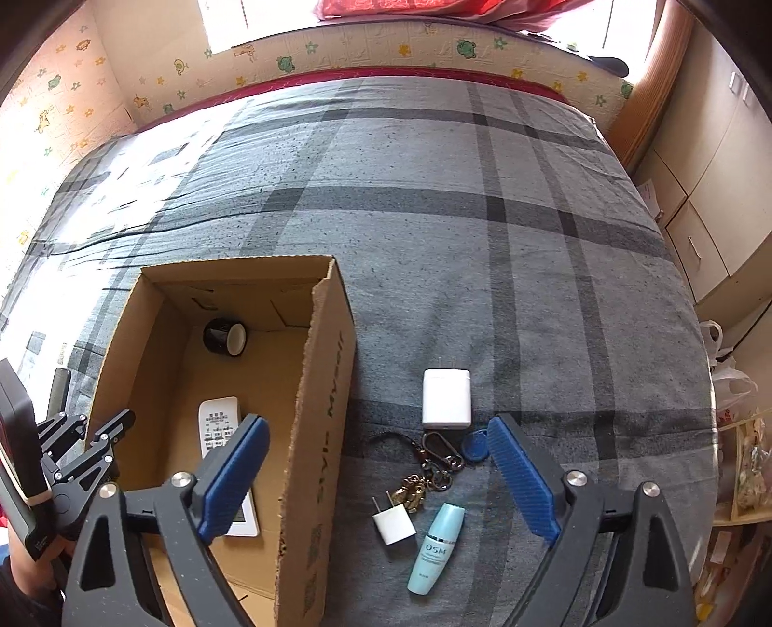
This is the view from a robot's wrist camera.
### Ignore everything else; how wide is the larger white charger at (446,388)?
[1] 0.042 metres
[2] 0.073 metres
[1] 0.042 metres

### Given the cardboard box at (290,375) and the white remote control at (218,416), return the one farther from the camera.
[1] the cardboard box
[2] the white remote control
[1] the cardboard box

